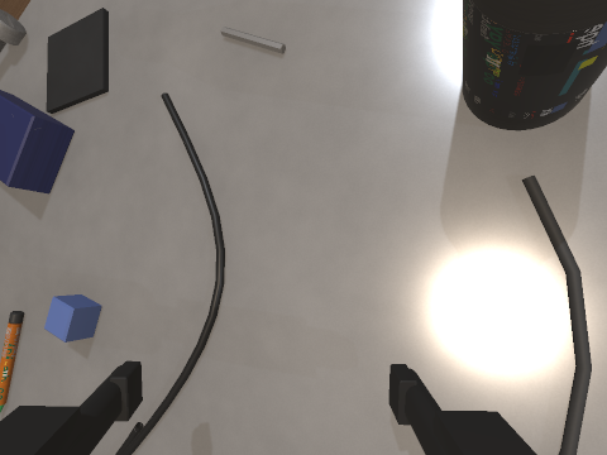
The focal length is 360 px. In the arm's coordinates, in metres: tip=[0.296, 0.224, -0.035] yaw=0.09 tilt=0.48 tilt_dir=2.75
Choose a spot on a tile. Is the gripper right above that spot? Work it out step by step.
Tile: at (79, 62)
Where the gripper would land: (305, 358)
Gap right in the picture ≈ -0.197 m
Gap up in the picture ≈ 0.213 m
Picture right, in the arm's axes = (cos(yaw), sin(yaw)) = (cos(0.09), sin(0.09)) = (0.996, 0.090)
Picture up, in the arm's axes = (-sin(yaw), cos(yaw)) = (-0.090, 0.996)
Move = gap right × picture right + gap up × picture up = -0.197 × (0.996, 0.090) + 0.213 × (-0.090, 0.996) = (-0.215, 0.194) m
Target = tip + move = (0.296, 0.224) + (-0.215, 0.194) = (0.081, 0.418) m
Distance to move = √((-0.215)² + 0.194²) = 0.290 m
Lined up (within 0.02 m)? 0.290 ≥ 0.02, so no
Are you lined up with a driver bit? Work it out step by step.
Driver bit: at (253, 39)
Where the gripper would land: (305, 358)
Gap right in the picture ≈ -0.033 m
Gap up in the picture ≈ 0.188 m
Picture right, in the arm's axes = (cos(yaw), sin(yaw)) = (cos(0.09), sin(0.09)) = (0.996, 0.090)
Picture up, in the arm's axes = (-sin(yaw), cos(yaw)) = (-0.090, 0.996)
Move = gap right × picture right + gap up × picture up = -0.033 × (0.996, 0.090) + 0.188 × (-0.090, 0.996) = (-0.050, 0.184) m
Target = tip + move = (0.296, 0.224) + (-0.050, 0.184) = (0.246, 0.408) m
Distance to move = √((-0.050)² + 0.184²) = 0.191 m
Lined up (within 0.02 m)? 0.191 ≥ 0.02, so no
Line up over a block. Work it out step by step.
Block: at (72, 317)
Where the gripper would land: (305, 358)
Gap right in the picture ≈ -0.159 m
Gap up in the picture ≈ 0.013 m
Picture right, in the arm's axes = (cos(yaw), sin(yaw)) = (cos(0.09), sin(0.09)) = (0.996, 0.090)
Picture up, in the arm's axes = (-sin(yaw), cos(yaw)) = (-0.090, 0.996)
Move = gap right × picture right + gap up × picture up = -0.159 × (0.996, 0.090) + 0.013 × (-0.090, 0.996) = (-0.160, -0.001) m
Target = tip + move = (0.296, 0.224) + (-0.160, -0.001) = (0.136, 0.223) m
Distance to move = √((-0.160)² + (-0.001)²) = 0.160 m
Lined up to begin with (within 0.02 m)? 0.160 ≥ 0.02, so no
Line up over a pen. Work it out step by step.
Pen: at (8, 360)
Where the gripper would land: (305, 358)
Gap right in the picture ≈ -0.256 m
Gap up in the picture ≈ -0.029 m
Picture right, in the arm's axes = (cos(yaw), sin(yaw)) = (cos(0.09), sin(0.09)) = (0.996, 0.090)
Picture up, in the arm's axes = (-sin(yaw), cos(yaw)) = (-0.090, 0.996)
Move = gap right × picture right + gap up × picture up = -0.256 × (0.996, 0.090) + (-0.029) × (-0.090, 0.996) = (-0.252, -0.052) m
Target = tip + move = (0.296, 0.224) + (-0.252, -0.052) = (0.044, 0.172) m
Distance to move = √((-0.252)² + (-0.052)²) = 0.257 m
Lined up to begin with (within 0.02 m)? 0.257 ≥ 0.02, so no
